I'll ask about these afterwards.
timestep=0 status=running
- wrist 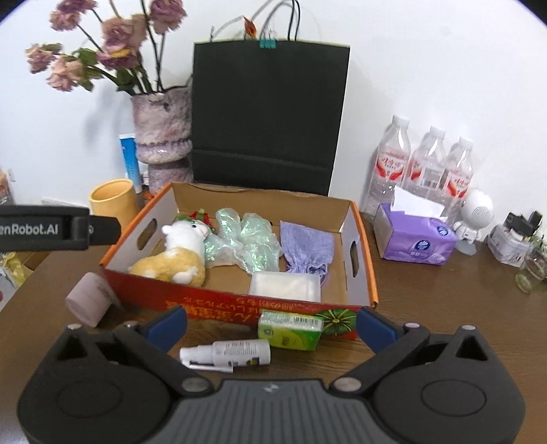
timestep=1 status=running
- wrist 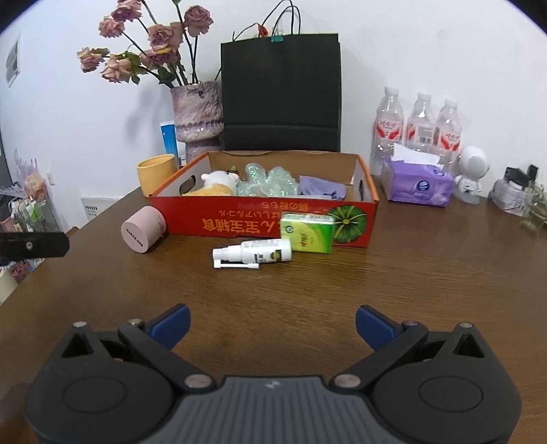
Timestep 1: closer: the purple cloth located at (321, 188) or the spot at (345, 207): the spot at (345, 207)
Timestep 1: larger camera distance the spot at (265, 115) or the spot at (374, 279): the spot at (265, 115)
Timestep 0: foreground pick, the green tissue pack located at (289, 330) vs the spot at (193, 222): the green tissue pack located at (289, 330)
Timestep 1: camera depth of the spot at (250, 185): 16.9 in
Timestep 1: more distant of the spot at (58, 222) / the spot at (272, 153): the spot at (58, 222)
